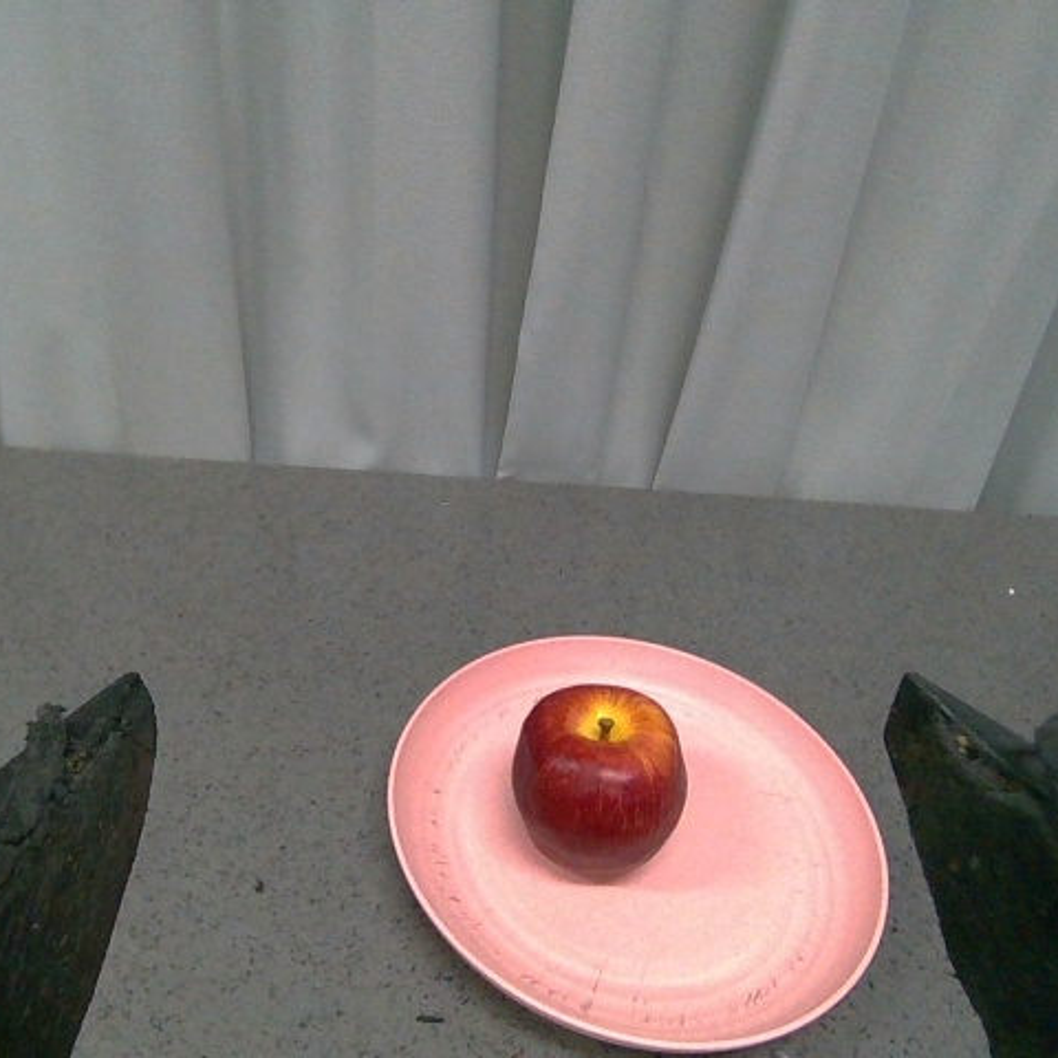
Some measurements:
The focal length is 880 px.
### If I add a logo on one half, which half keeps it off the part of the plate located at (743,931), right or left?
left

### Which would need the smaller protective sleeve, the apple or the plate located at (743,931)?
the apple

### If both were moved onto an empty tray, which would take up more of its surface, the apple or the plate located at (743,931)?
the plate

